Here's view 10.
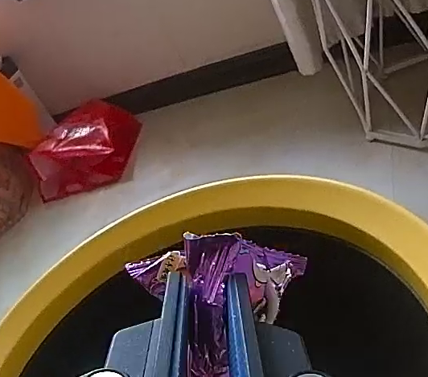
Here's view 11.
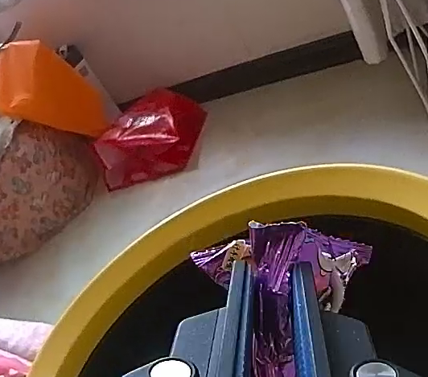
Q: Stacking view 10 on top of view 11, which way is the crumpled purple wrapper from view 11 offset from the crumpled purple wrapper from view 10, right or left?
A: right
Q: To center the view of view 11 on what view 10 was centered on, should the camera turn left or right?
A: right
